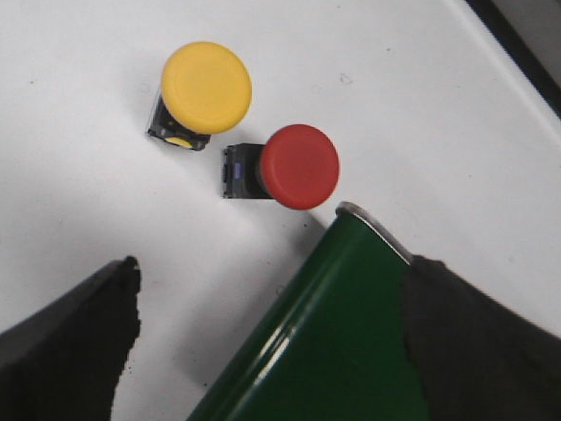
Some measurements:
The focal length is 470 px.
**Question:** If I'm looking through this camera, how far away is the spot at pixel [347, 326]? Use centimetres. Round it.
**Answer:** Roughly 22 cm.

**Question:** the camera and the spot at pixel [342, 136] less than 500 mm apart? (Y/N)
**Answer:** Y

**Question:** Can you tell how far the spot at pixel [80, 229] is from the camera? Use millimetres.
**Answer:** The depth is 246 mm.

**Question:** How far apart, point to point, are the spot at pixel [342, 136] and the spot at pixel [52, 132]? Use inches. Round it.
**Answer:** They're about 7 in apart.

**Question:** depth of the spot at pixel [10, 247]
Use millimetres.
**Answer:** I'd estimate 234 mm.

